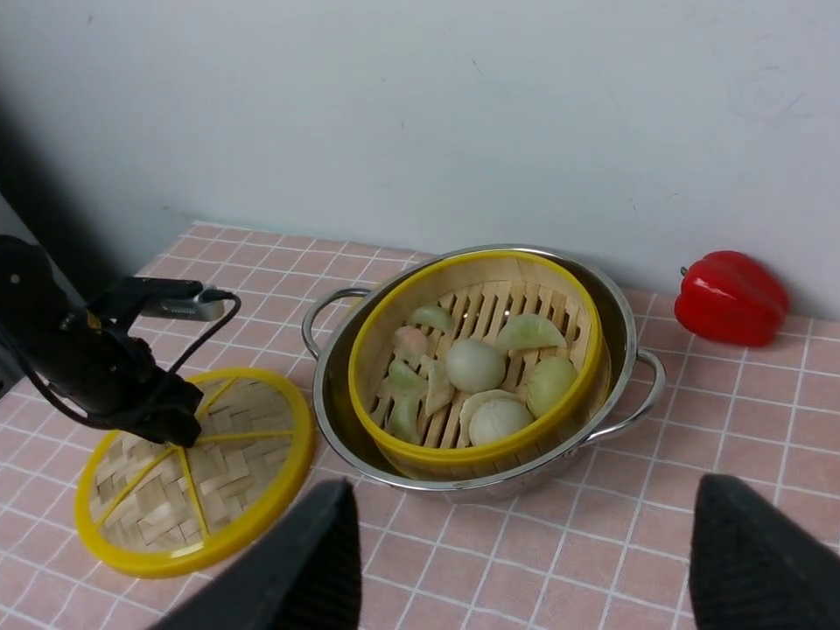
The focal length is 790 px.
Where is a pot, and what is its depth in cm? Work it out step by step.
Position in the image: (488, 488)
Endpoints: (320, 427), (635, 323)
Size in the image = sqrt((635 - 320)^2 + (427 - 323)^2) = 332 px
Real size: about 27.3 cm
Depth = focal length * real size / size in the image = 790 * 27.3 / 332 = 65.0 cm
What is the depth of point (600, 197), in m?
0.74
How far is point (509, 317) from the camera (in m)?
0.74
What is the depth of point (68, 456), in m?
0.80
